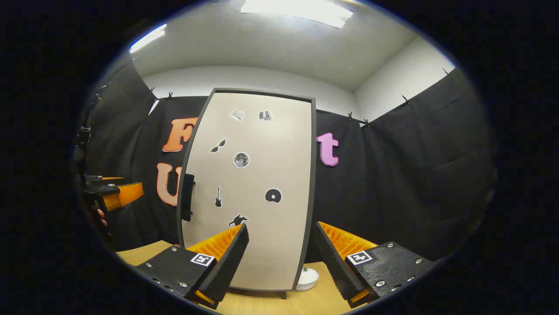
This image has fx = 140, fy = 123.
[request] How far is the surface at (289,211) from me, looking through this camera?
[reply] Its depth is about 41.6 cm.
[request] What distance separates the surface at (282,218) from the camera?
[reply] 40.8 cm.
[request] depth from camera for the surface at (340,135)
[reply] Roughly 115.5 cm.
